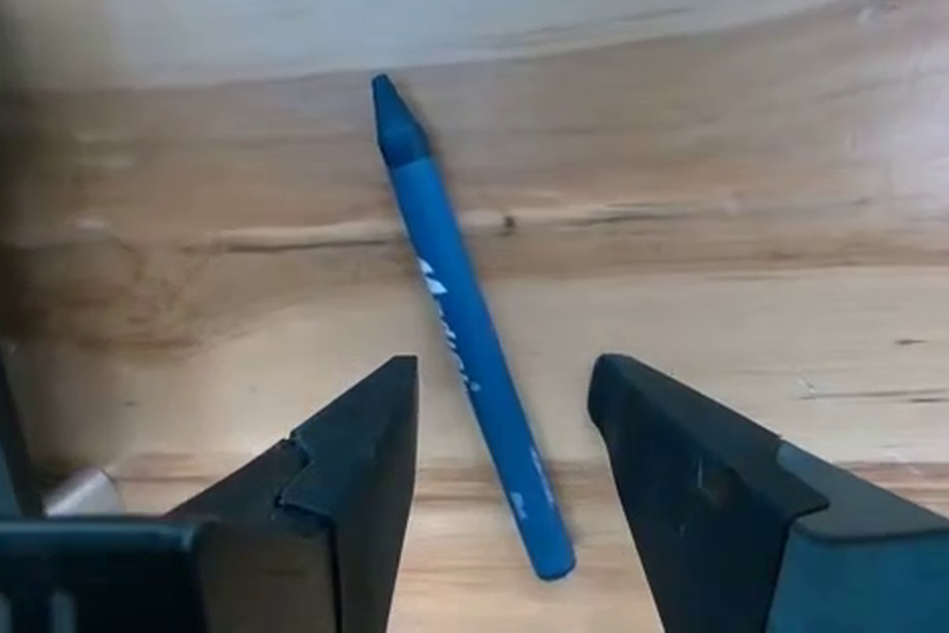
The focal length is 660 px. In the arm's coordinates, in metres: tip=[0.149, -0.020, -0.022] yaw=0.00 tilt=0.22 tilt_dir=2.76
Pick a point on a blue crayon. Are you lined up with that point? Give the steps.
Blue crayon: pixel (458, 321)
Where the gripper would land: (526, 390)
Offset right in the picture ≈ -0.011 m
Offset up in the picture ≈ 0.012 m
Picture right, in the arm's axes = (cos(yaw), sin(yaw)) = (cos(0.00), sin(0.00)) = (1.000, 0.000)
Picture up, in the arm's axes = (-sin(yaw), cos(yaw)) = (0.000, 1.000)
Move = offset right × picture right + offset up × picture up = -0.011 × (1.000, 0.000) + 0.012 × (0.000, 1.000) = (-0.011, 0.012) m
New position = tip + move = (0.149, -0.020) + (-0.011, 0.012) = (0.138, -0.008) m
Length of the move = √((-0.011)² + 0.012²) = 0.016 m
Lined up (within 0.02 m)? 0.016 < 0.02, so yes
